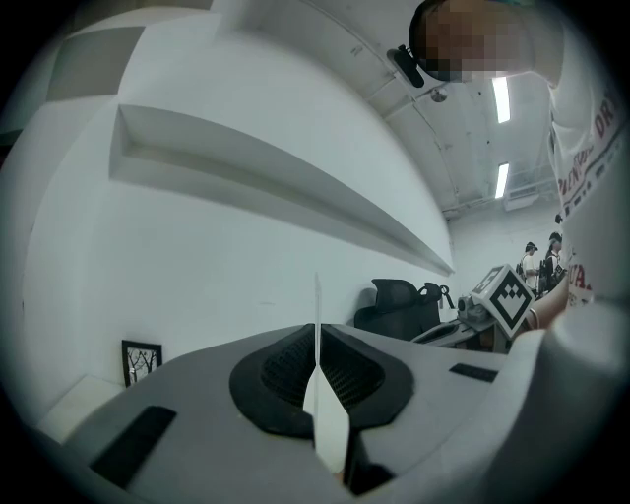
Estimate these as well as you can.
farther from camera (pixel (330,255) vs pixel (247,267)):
Pixel (330,255).
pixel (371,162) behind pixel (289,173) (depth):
9.8 in.
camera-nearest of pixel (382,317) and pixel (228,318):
Pixel (228,318).
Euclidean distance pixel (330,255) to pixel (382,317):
15.9 in.
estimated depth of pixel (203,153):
14.1 in.
